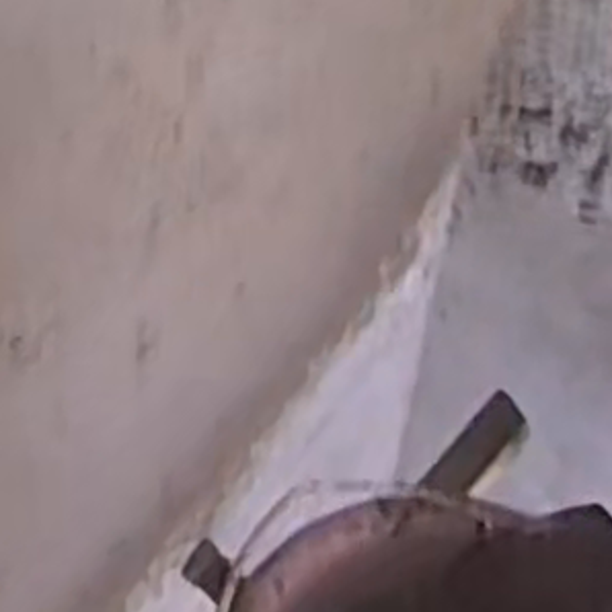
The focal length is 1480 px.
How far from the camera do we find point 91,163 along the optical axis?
2.517 ft

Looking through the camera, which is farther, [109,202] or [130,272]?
[130,272]

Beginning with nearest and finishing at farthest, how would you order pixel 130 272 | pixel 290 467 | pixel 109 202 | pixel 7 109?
pixel 7 109 → pixel 109 202 → pixel 130 272 → pixel 290 467

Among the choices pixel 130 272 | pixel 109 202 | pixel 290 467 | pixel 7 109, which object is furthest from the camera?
pixel 290 467

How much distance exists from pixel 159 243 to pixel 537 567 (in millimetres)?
334

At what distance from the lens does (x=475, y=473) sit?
1627 mm

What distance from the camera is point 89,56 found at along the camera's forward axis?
2.268 feet

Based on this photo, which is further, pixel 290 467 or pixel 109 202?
pixel 290 467

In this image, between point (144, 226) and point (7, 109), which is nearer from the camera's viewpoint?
point (7, 109)

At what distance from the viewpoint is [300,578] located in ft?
2.25

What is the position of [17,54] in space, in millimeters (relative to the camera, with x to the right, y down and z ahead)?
(-121, -104, 631)

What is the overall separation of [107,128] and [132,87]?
24 mm

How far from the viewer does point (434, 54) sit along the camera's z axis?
120.4 cm

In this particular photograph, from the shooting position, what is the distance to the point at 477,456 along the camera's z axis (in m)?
1.63

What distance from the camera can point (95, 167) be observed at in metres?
0.78

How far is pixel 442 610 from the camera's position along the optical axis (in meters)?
0.75

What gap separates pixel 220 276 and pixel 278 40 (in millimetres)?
245

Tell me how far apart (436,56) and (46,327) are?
48.8 centimetres

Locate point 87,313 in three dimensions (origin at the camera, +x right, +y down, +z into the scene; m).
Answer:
(-0.131, 0.005, 0.889)

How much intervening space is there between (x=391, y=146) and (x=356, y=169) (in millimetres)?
72

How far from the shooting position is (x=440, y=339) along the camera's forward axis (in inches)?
79.91

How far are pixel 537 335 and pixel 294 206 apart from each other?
715 mm

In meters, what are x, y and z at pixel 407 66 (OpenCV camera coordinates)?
(0.078, -0.181, 1.152)
